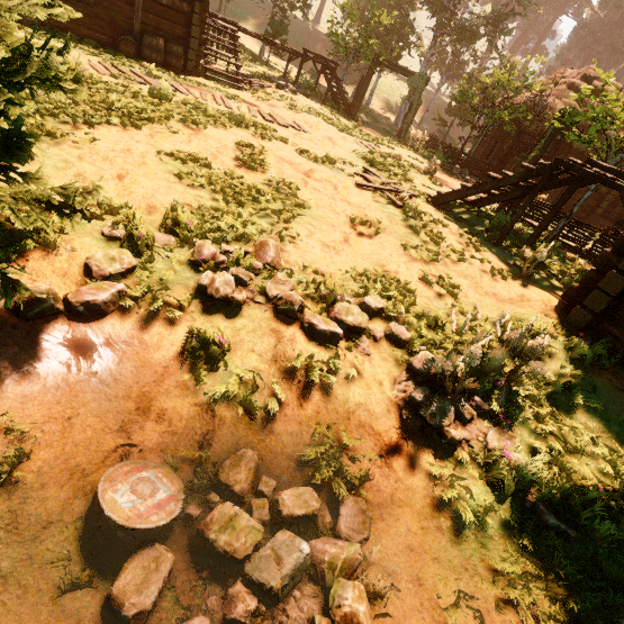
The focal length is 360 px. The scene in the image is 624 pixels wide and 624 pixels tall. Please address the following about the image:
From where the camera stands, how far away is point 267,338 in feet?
15.4

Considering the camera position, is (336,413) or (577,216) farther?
(577,216)

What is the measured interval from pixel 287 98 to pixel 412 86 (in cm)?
1016

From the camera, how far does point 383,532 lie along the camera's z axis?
3.84 m

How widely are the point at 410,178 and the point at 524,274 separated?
601 centimetres

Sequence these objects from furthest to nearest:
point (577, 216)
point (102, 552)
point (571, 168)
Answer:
point (577, 216) > point (571, 168) > point (102, 552)

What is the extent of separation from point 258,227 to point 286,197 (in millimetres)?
1704

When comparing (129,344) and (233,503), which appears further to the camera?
(129,344)

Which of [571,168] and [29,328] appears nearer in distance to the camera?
[29,328]

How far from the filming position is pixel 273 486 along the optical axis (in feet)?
12.8

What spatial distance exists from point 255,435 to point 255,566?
1.30 meters

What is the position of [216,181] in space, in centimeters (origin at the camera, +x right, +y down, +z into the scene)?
(-185, -252, 688)

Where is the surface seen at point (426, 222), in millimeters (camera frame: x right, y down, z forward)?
(2749, -2167, 8747)

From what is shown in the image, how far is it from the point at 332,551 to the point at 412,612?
89 cm

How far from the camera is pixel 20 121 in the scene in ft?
7.09

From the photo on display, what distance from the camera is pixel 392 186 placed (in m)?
9.98

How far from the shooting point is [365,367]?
5.20 metres

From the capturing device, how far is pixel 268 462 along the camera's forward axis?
4121mm

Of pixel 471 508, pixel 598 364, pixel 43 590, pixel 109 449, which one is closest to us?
pixel 43 590

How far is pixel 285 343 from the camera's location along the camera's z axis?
4741 mm

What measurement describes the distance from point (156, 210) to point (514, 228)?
952cm

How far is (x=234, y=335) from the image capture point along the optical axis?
181 inches

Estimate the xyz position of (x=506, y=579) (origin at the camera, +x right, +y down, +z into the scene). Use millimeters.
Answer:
(2025, 2791, 3815)
